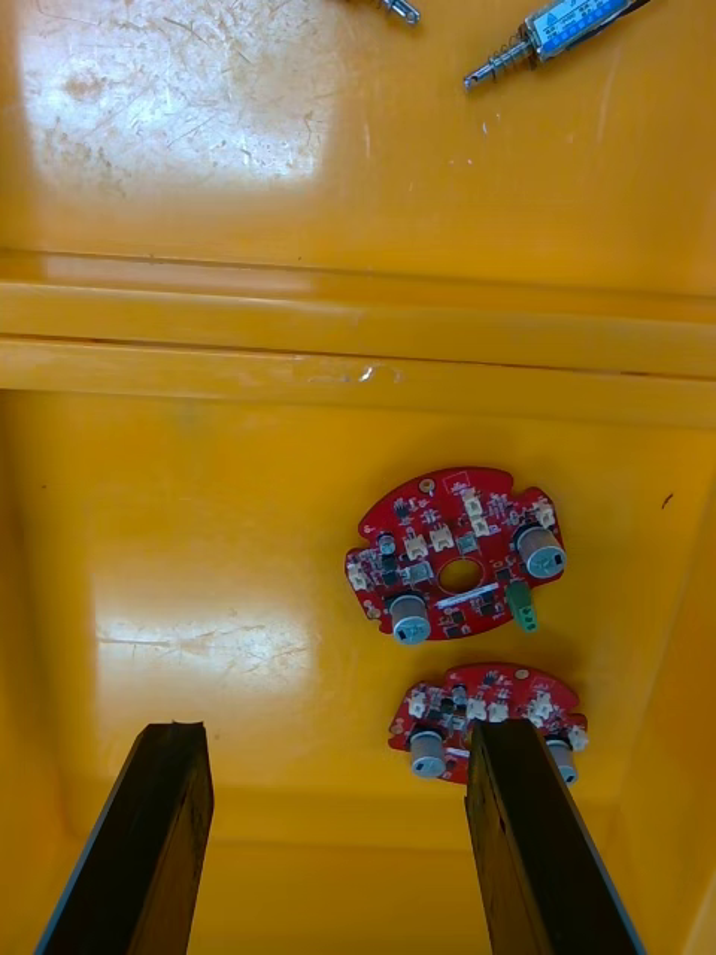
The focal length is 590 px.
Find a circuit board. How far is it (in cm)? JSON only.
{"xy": [425, 525], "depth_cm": 24.2}
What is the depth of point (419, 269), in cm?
21.9
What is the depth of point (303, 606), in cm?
27.0
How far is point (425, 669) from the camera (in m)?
0.28
